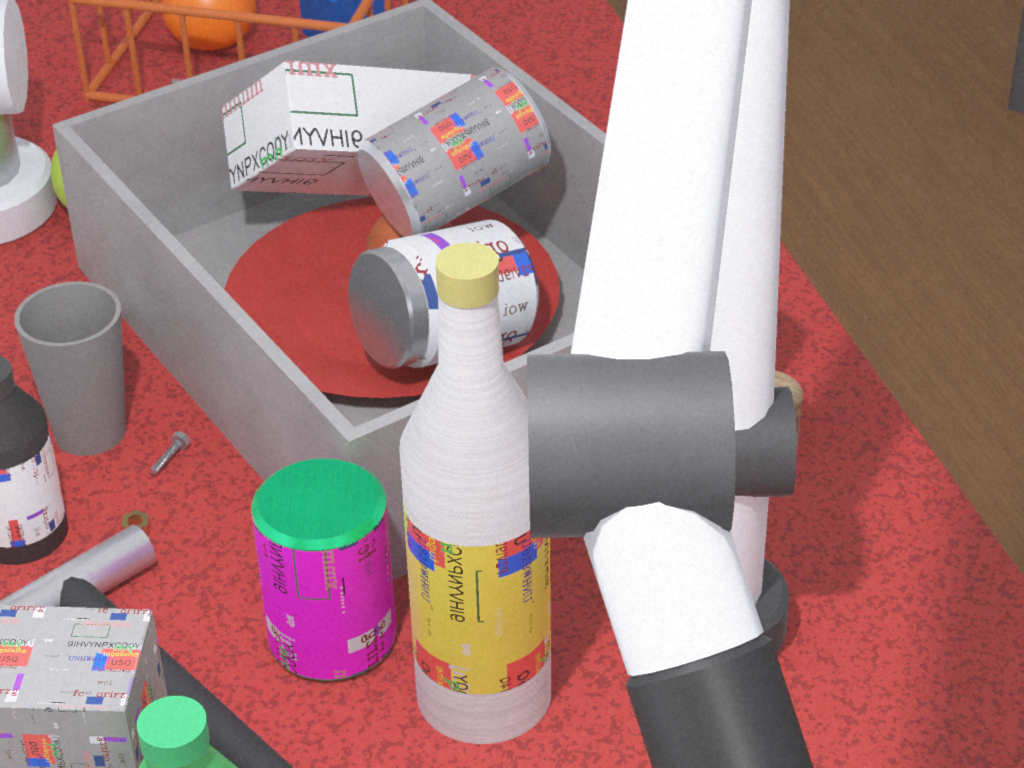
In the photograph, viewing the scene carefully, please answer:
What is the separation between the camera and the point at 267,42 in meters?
1.761

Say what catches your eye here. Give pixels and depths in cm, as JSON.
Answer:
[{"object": "box", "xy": [319, 123], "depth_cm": 141.0}, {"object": "nut", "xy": [137, 520], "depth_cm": 131.1}]

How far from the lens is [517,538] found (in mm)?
1081

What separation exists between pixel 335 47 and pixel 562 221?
21.0 cm

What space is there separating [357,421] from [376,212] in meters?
0.216

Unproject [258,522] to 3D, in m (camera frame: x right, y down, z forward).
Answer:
(-0.138, 0.075, 1.155)

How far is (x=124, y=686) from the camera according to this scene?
97.9cm

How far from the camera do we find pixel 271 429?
1.292 meters

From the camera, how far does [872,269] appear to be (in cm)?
268.9

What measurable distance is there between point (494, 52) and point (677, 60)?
780 mm

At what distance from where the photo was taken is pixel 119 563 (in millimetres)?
1257

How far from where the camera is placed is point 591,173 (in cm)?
144.3

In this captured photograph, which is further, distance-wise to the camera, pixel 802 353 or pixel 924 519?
pixel 802 353

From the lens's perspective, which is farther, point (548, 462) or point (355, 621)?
point (355, 621)

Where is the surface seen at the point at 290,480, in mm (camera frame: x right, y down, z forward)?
(-123, 53, 1177)

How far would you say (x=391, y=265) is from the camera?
1.333 metres

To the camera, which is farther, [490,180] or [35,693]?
[490,180]

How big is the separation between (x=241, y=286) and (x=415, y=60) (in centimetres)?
23.9
